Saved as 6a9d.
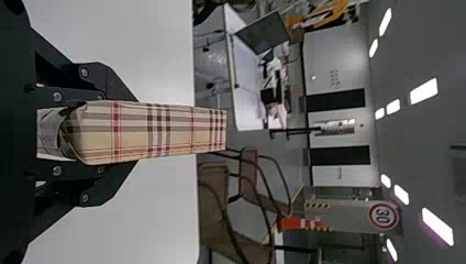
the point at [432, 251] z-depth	4.33 m.
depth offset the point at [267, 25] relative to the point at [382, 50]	-5.72 m.
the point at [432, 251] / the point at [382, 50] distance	5.23 m.
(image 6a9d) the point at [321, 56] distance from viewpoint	9.17 m.
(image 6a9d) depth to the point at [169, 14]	0.50 m.
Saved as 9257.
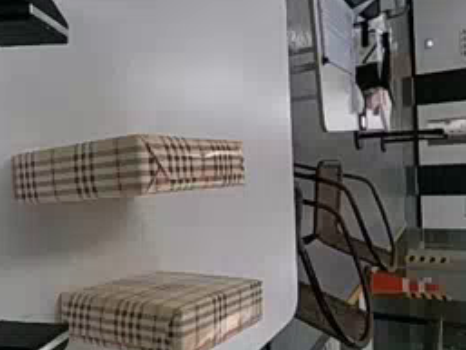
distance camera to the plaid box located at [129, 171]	0.20 m.
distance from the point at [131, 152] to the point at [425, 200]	9.79 m.
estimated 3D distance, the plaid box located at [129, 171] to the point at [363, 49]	1.39 m.
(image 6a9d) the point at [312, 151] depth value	9.28 m.
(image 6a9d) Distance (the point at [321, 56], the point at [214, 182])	8.99 m.
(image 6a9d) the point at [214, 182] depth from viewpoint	1.47 m.
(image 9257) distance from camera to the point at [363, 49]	1.40 m.
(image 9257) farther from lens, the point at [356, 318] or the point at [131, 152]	The point at [356, 318].
